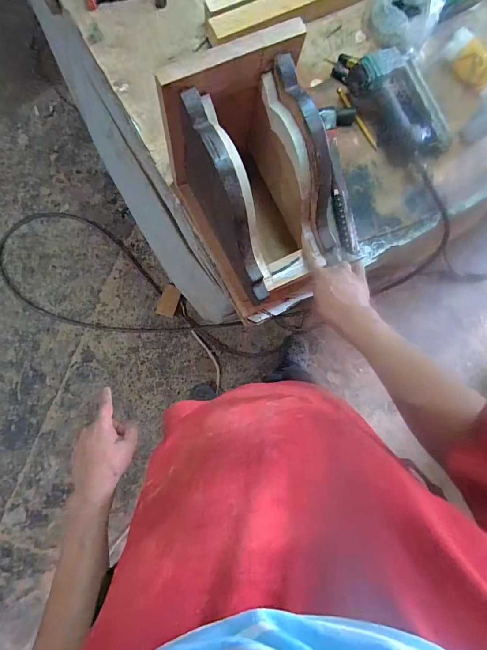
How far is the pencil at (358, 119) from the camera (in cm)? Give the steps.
Opposite edges: (338, 87), (376, 150)
True size across the line of sight: about 15.7 cm
Apparent size = sqrt((376 - 338)^2 + (150 - 87)^2) = 74 px
Focal length: about 350 px
Distance from the camera = focal length * true size / apparent size = 350 * 15.7 / 74 = 74.3 cm
